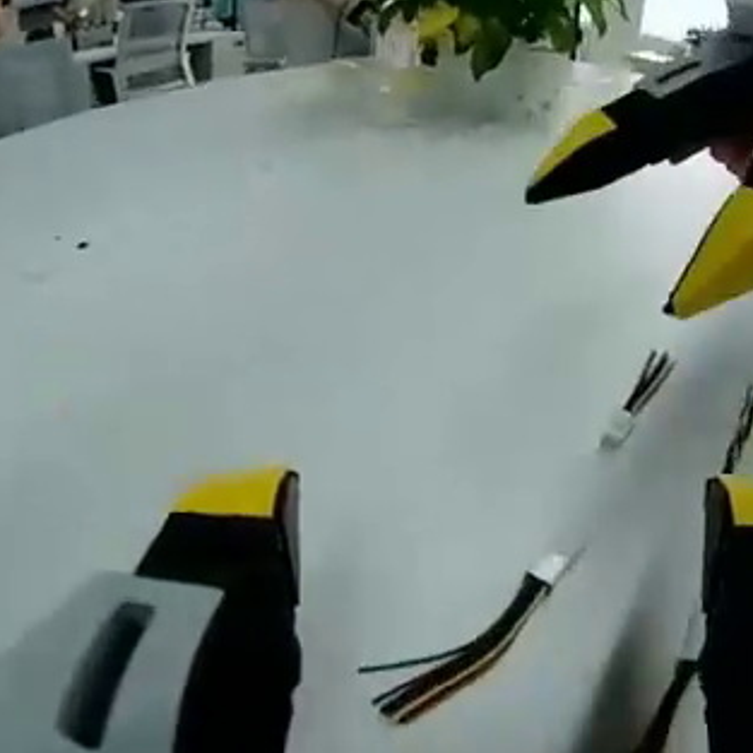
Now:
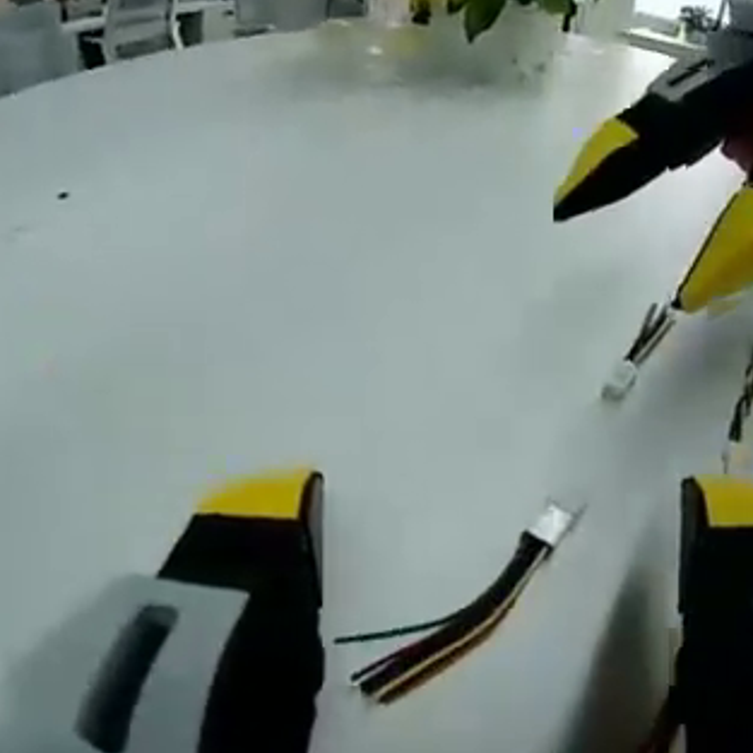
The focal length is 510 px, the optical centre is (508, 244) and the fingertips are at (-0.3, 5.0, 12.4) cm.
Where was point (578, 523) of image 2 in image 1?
[577, 563]
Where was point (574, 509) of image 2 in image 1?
[573, 551]
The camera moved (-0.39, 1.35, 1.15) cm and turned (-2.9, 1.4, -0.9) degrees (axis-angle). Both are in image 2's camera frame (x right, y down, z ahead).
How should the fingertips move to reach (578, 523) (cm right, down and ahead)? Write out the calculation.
Match in image 1: (577, 563)
Lens distortion: too large to triangulate
Depth by eye: about 14.2 cm
Right of the camera: about 2.2 cm
Down from the camera: about 8.7 cm
Offset = (right, down, depth) - fingertips = (2.2, 8.7, 14.2) - (-0.3, 5.0, 12.4) = (2.5, 3.7, 1.8) cm
Between the fingers? no
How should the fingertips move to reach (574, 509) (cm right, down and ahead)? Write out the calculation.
Match in image 1: (573, 551)
Lens distortion: too large to triangulate
Depth by eye: about 14.6 cm
Right of the camera: about 2.1 cm
Down from the camera: about 8.4 cm
Offset = (right, down, depth) - fingertips = (2.1, 8.4, 14.6) - (-0.3, 5.0, 12.4) = (2.4, 3.4, 2.2) cm
Between the fingers? no
